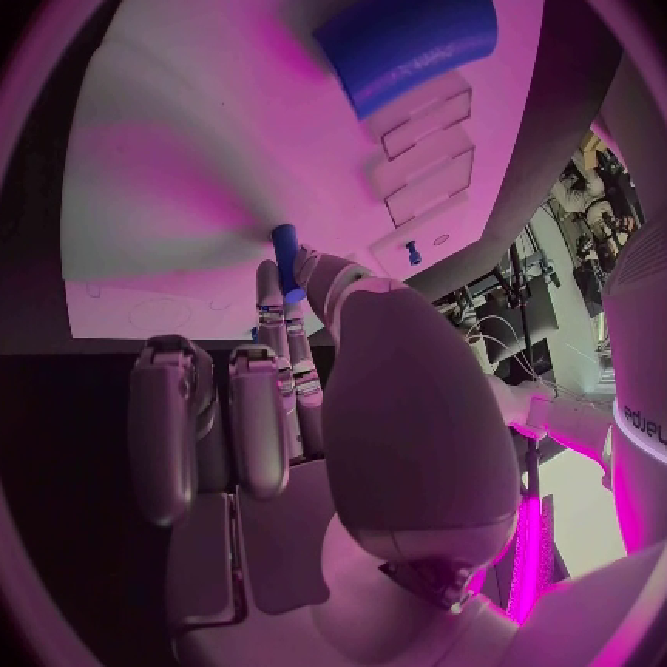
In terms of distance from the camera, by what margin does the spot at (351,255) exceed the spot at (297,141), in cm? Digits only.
12

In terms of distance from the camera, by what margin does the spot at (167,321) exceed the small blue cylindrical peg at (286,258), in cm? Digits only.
5

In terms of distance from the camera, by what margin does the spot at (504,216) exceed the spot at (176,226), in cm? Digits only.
15

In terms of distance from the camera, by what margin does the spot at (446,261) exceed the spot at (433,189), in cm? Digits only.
22

